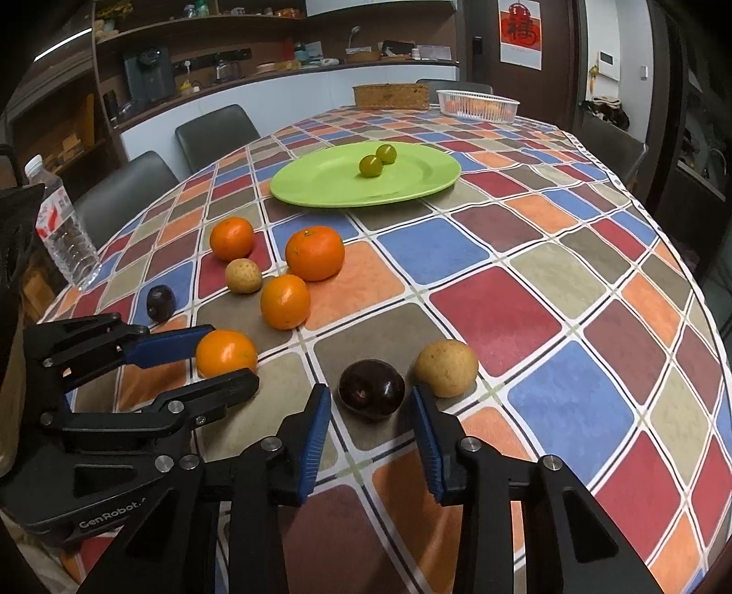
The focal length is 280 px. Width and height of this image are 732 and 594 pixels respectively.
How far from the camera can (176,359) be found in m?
0.129

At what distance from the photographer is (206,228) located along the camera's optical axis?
272 millimetres

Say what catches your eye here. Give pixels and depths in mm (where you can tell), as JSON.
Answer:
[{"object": "cloth", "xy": [549, 274], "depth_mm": 178}, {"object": "dark round fruit", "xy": [372, 389], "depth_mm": 110}, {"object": "water bottle", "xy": [64, 229]}, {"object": "tan fruit", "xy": [446, 368], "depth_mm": 114}]

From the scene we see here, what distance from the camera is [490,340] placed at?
14.6 centimetres

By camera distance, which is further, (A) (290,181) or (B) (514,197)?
(A) (290,181)

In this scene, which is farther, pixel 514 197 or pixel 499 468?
pixel 514 197

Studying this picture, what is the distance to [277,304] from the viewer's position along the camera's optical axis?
0.148m

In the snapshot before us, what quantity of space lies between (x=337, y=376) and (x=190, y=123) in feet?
3.907

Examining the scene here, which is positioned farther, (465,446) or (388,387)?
(388,387)

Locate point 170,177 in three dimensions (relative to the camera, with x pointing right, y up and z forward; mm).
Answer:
(-648, 445, 665)

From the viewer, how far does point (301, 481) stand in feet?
0.217

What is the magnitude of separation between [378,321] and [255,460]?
108 millimetres

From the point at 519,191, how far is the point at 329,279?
25.1cm

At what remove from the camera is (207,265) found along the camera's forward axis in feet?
0.723

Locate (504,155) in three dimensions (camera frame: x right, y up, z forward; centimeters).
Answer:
(22.1, 26.4, 37.3)

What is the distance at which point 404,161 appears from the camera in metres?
0.325

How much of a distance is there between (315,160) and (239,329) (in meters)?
0.274

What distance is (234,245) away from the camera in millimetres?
200
